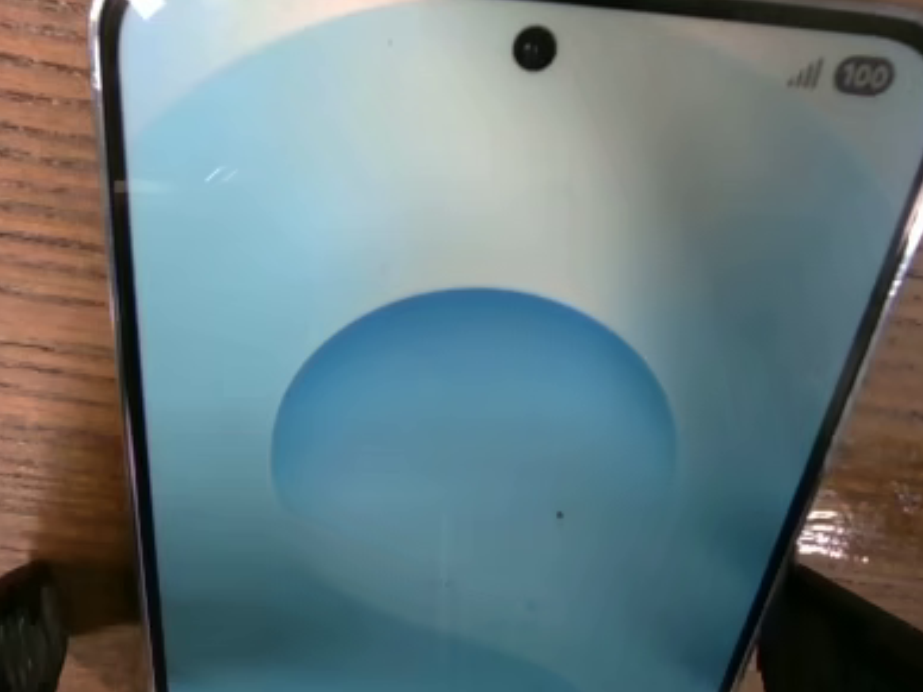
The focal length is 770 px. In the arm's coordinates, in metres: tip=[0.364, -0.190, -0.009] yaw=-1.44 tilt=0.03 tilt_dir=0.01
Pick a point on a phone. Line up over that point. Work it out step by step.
Phone: pixel (522, 203)
Going straight down, the gripper lands at: (412, 605)
Gap right in the image ~ 0.009 m
Gap up in the image ~ 0.052 m
Image right, in the arm's axes = (cos(yaw), sin(yaw)) = (cos(-1.44), sin(-1.44)) = (0.130, -0.991)
Image up, in the arm's axes = (-sin(yaw), cos(yaw)) = (0.991, 0.130)
Move = gap right * image right + gap up * image up = 0.009 * (0.130, -0.991) + 0.052 * (0.991, 0.130) = (0.053, -0.002) m
Target = tip + move = (0.364, -0.190) + (0.053, -0.002) = (0.417, -0.192) m
Distance to move = sqrt(0.053**2 + (-0.002)**2) = 0.053 m
Lined up already (within 0.02 m)? 0.053 >= 0.02, so no
